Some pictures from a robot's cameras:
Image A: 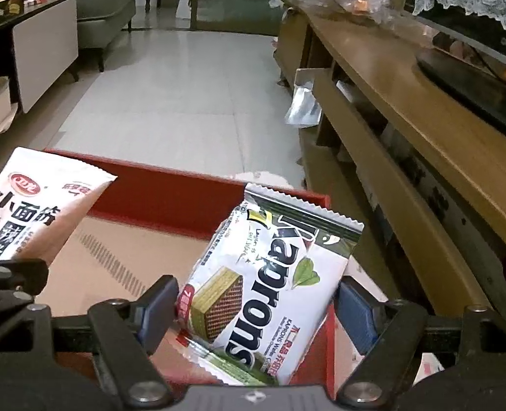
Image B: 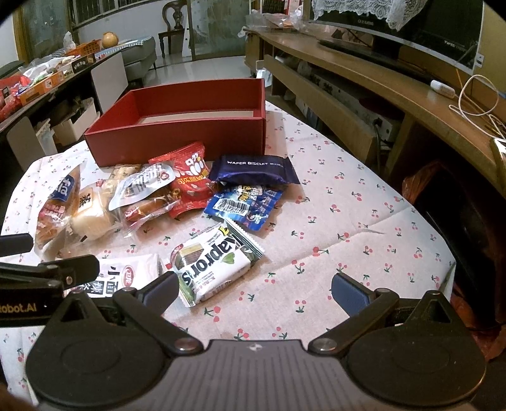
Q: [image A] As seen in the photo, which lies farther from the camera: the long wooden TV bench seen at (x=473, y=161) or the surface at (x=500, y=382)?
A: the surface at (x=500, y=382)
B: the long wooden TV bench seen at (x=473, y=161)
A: B
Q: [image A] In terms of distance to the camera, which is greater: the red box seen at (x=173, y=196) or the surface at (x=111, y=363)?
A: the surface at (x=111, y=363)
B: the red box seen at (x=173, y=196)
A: B
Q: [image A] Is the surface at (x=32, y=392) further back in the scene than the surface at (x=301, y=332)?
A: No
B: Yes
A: A
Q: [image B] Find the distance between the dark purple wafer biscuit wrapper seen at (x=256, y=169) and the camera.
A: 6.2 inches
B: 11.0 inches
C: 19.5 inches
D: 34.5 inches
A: B
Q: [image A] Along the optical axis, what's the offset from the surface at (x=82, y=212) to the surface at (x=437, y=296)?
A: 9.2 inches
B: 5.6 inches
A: B
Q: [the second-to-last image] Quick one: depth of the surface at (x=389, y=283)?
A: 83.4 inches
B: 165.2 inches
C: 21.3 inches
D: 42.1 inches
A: C
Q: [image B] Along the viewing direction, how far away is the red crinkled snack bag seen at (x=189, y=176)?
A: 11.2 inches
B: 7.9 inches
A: A
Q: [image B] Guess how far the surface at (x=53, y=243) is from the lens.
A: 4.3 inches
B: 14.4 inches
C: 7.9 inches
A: C
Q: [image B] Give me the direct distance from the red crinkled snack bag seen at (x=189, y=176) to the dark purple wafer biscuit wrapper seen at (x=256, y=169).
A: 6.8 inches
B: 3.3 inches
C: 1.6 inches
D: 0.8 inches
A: B
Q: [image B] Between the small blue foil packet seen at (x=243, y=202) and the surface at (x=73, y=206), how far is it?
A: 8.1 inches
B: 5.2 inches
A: A
